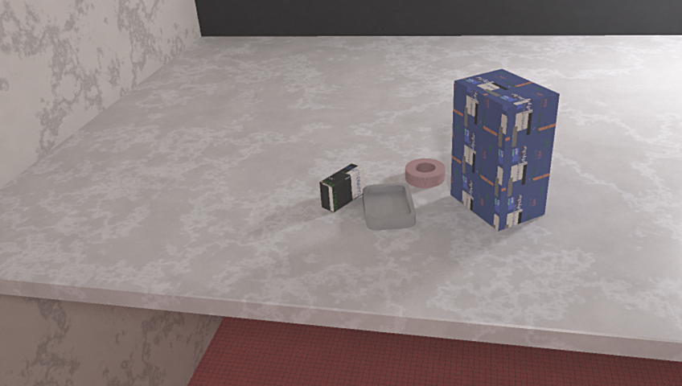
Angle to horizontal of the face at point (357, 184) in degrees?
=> 90
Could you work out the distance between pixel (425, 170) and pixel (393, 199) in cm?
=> 10.3
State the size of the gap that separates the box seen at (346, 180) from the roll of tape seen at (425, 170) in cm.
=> 7.1
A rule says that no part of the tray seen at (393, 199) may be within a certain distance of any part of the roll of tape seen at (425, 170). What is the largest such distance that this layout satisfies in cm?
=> 2.4
